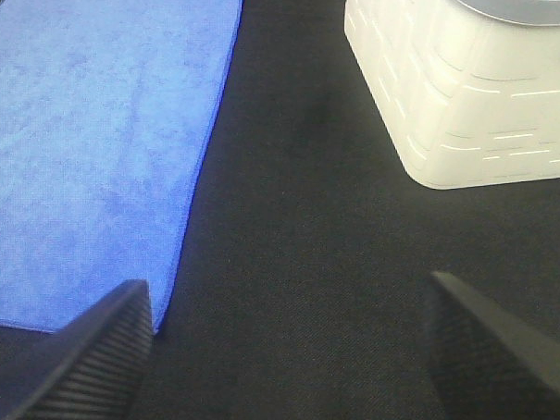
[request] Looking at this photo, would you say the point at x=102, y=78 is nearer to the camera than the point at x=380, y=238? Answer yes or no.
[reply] no
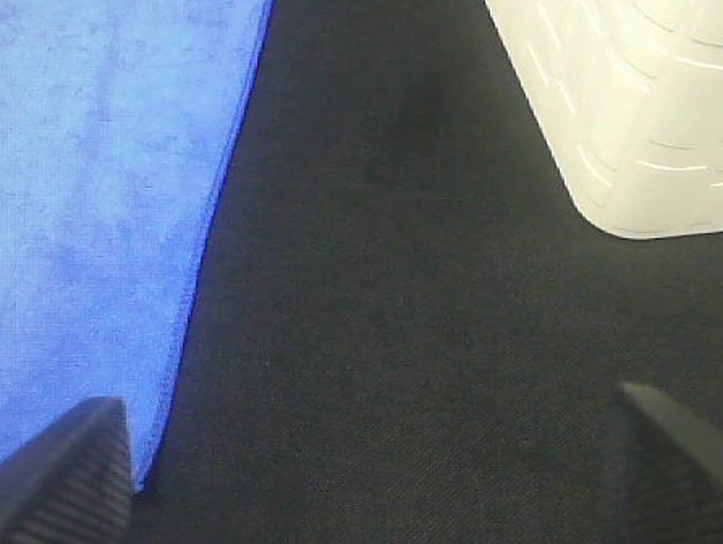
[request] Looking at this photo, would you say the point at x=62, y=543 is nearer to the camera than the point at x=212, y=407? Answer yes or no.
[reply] yes
